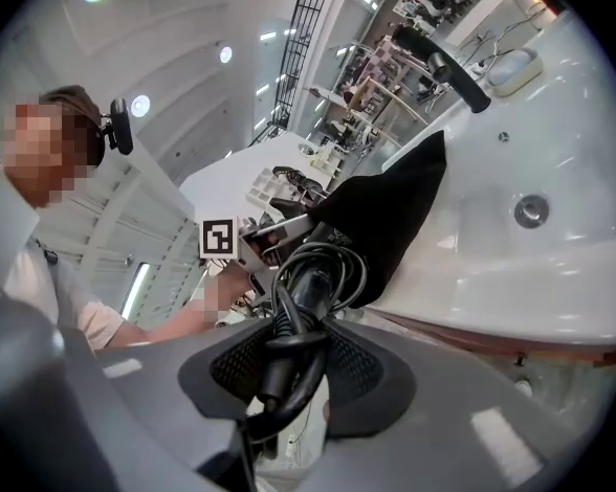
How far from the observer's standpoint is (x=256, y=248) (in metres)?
0.24

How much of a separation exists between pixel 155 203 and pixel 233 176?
6.989 ft

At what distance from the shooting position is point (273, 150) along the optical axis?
4.06 meters

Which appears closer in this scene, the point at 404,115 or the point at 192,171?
the point at 404,115

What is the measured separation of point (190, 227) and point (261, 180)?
6.675 feet

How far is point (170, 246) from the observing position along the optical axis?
103.14 inches

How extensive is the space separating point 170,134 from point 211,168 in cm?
226.4

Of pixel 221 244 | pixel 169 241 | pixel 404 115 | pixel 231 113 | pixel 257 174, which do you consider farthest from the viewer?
pixel 231 113

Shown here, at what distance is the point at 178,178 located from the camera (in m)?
4.51

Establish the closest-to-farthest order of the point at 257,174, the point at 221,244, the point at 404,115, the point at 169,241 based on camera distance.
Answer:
the point at 221,244 → the point at 404,115 → the point at 169,241 → the point at 257,174

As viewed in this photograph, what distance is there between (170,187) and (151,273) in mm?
1930

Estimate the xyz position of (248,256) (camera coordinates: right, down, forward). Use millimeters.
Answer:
(-90, 17, 231)

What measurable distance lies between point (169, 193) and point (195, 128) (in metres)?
4.54

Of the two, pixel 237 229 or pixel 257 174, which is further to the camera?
pixel 257 174

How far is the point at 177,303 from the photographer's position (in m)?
3.66

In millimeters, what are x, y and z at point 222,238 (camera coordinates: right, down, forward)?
(-126, -11, 215)

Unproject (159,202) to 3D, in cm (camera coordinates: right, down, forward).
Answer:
(-230.9, -66.6, 183.1)

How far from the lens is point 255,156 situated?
3845 millimetres

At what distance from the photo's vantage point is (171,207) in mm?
2160

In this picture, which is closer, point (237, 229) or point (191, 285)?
point (237, 229)

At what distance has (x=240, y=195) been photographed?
343.2cm

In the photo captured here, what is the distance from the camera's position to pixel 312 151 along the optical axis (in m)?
4.42

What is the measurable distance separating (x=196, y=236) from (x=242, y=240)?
14.093 ft
